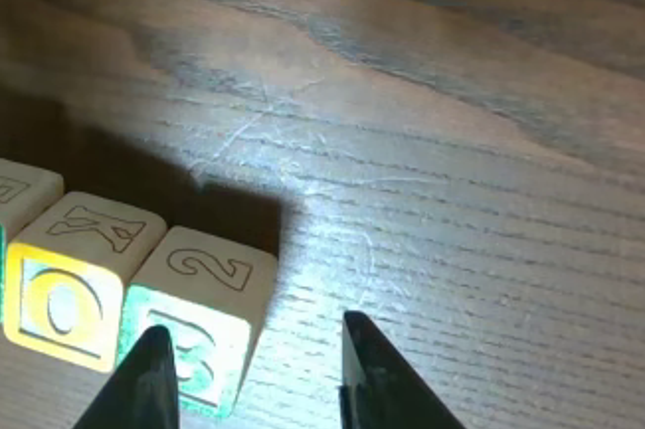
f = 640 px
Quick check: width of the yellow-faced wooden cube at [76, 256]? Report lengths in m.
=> approx. 0.029 m
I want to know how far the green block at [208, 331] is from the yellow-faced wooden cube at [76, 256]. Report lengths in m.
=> approx. 0.035 m
